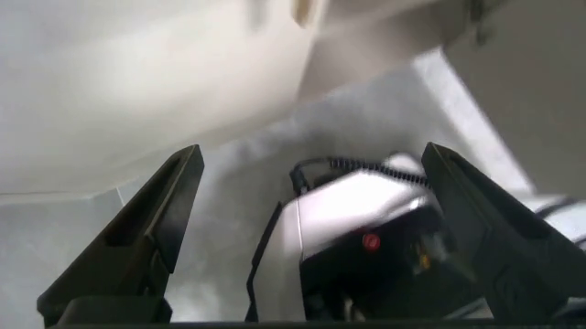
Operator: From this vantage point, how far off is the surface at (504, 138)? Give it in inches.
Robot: Approximately 25 inches.
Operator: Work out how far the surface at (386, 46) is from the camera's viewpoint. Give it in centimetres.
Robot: Approximately 64 centimetres.
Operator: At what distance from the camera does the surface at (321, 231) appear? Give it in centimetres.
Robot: Approximately 50 centimetres.
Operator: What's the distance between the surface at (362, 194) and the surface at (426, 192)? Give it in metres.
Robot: Approximately 0.11 metres.
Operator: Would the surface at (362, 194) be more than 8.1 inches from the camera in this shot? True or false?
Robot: True.
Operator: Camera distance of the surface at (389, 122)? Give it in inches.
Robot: Approximately 30 inches.
